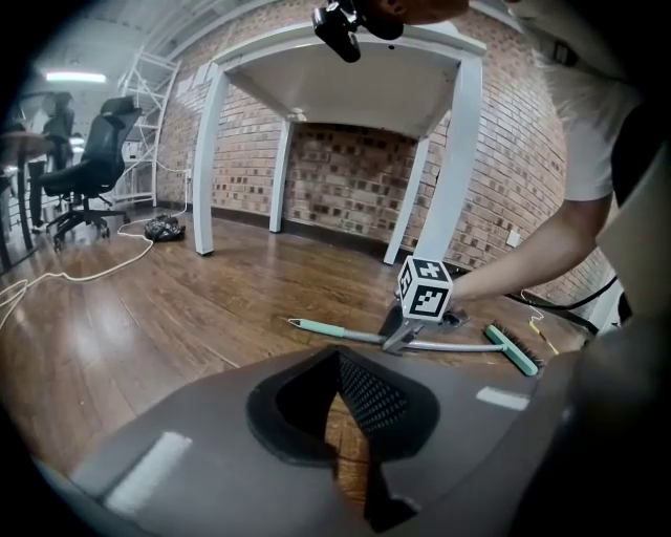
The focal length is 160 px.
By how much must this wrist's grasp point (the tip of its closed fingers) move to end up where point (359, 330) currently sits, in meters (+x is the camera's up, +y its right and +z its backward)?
(-0.095, 0.048, -0.242)

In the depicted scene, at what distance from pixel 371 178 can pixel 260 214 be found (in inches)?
29.65

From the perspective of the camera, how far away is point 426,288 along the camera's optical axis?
0.682ft

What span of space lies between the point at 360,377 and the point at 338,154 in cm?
98.3

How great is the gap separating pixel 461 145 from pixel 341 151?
72.1cm

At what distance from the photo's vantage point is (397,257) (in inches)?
35.21

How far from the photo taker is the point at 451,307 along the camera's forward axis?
0.798 ft

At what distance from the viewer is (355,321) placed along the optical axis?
1.248ft

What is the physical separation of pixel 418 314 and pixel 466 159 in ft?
1.008

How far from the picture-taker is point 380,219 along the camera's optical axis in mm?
857

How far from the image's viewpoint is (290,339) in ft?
0.956

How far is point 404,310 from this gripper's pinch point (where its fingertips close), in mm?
155

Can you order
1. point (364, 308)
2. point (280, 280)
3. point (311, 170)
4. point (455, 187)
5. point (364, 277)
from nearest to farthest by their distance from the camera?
1. point (455, 187)
2. point (364, 308)
3. point (280, 280)
4. point (364, 277)
5. point (311, 170)

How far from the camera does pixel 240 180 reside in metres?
0.951

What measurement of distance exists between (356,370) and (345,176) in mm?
928

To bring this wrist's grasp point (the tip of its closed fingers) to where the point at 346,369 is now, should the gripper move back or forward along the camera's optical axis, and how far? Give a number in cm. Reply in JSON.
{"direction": "back", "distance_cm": 1.8}

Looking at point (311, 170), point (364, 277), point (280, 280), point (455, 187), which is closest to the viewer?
point (455, 187)

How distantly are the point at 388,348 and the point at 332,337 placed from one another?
0.383 ft

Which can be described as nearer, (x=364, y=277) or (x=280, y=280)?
(x=280, y=280)

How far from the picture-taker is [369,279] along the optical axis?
62.0cm

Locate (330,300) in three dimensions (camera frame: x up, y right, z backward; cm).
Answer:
(-9.4, -1.2, -44.0)

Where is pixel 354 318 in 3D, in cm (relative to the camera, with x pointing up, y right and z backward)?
(-13.0, 5.0, -39.0)

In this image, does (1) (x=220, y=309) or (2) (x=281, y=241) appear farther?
(2) (x=281, y=241)

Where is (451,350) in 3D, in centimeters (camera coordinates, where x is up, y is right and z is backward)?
(-20.9, 29.0, -31.6)

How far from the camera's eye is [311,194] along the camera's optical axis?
0.890 m

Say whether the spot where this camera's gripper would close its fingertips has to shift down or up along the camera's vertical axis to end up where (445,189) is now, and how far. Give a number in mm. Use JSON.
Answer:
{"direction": "up", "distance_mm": 205}

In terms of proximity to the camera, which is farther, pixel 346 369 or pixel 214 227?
pixel 214 227
